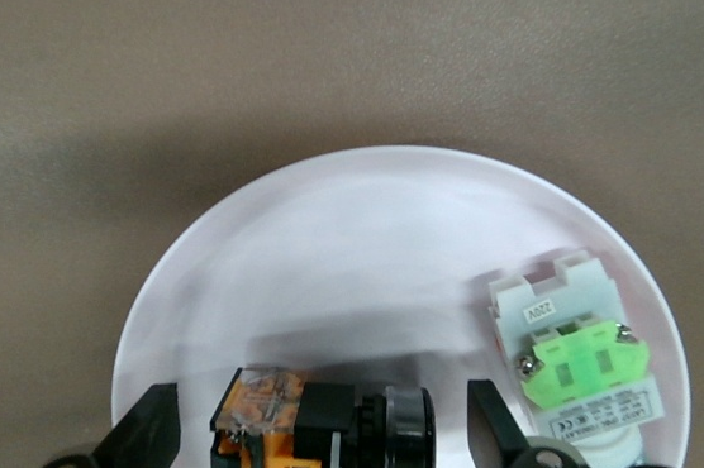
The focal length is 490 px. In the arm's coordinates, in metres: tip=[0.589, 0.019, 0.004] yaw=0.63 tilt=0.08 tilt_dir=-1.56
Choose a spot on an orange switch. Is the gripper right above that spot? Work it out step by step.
Orange switch: pixel (314, 443)
Going straight down, the gripper lands at: (322, 390)
Error right in the image ≈ 0.000 m
Error up in the image ≈ -0.004 m
Image right, in the arm's axes = (cos(yaw), sin(yaw)) = (cos(0.63), sin(0.63)) = (0.808, 0.589)
Image up, in the arm's axes = (-sin(yaw), cos(yaw)) = (-0.589, 0.808)
Move = error right * image right + error up * image up = 0.000 * (0.808, 0.589) + (-0.004) * (-0.589, 0.808) = (0.002, -0.003) m
Goal = tip + move = (0.589, 0.019) + (0.002, -0.003) = (0.591, 0.016) m
Length of the move = sqrt(0.002^2 + (-0.003)^2) = 0.004 m
Lined up (within 0.02 m)? 0.004 < 0.02, so yes
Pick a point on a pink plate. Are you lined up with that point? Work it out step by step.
Pink plate: pixel (365, 223)
Going straight down, the gripper lands at: (322, 390)
Error right in the image ≈ 0.014 m
Error up in the image ≈ 0.055 m
Image right, in the arm's axes = (cos(yaw), sin(yaw)) = (cos(0.63), sin(0.63)) = (0.808, 0.589)
Image up, in the arm's axes = (-sin(yaw), cos(yaw)) = (-0.589, 0.808)
Move = error right * image right + error up * image up = 0.014 * (0.808, 0.589) + 0.055 * (-0.589, 0.808) = (-0.021, 0.053) m
Goal = tip + move = (0.589, 0.019) + (-0.021, 0.053) = (0.568, 0.072) m
Length of the move = sqrt((-0.021)^2 + 0.053^2) = 0.057 m
Lined up (within 0.02 m)? 0.057 >= 0.02, so no
